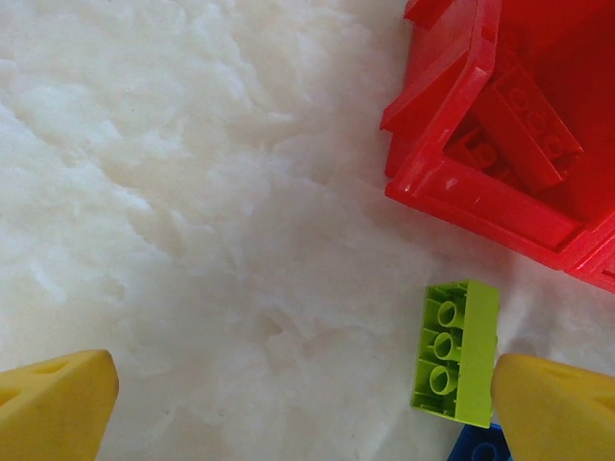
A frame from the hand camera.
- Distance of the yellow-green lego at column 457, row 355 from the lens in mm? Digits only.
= 177
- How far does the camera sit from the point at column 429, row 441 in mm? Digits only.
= 186
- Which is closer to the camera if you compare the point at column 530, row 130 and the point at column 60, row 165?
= point at column 60, row 165
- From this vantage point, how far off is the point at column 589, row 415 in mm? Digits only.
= 64
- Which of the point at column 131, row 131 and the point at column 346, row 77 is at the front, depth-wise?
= point at column 131, row 131
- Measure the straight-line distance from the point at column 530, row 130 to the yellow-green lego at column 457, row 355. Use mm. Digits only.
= 128
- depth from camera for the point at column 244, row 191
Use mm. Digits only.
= 183
